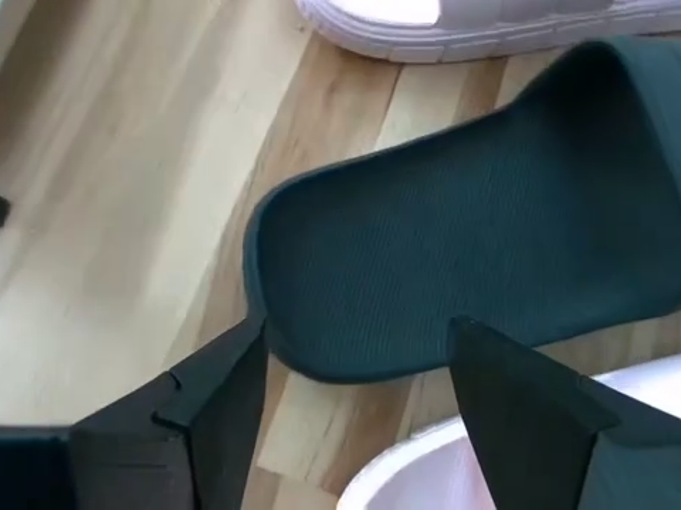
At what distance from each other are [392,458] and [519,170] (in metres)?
0.11

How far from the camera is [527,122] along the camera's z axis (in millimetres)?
169

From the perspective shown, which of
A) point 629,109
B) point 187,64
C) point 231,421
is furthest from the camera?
point 187,64

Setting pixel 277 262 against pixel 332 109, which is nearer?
pixel 277 262

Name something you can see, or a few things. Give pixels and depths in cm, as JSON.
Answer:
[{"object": "black slide", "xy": [493, 228], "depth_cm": 16.9}]

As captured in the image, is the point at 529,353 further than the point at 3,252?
No

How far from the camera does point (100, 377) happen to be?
16.9 cm

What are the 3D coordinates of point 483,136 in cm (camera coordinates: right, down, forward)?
(5.2, -4.3, 17.0)

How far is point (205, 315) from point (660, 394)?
15.4 centimetres

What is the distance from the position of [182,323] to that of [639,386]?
0.518 feet

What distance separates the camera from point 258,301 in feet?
0.48

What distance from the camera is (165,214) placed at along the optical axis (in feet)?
0.60

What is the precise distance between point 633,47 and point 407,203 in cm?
8.4

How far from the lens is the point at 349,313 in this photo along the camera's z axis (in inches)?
6.21

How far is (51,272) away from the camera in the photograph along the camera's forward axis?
17.4 cm

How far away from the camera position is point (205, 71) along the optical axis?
0.20 metres

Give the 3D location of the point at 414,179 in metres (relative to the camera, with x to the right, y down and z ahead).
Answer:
(0.027, -0.028, 0.169)

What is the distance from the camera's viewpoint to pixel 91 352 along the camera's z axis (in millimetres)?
171
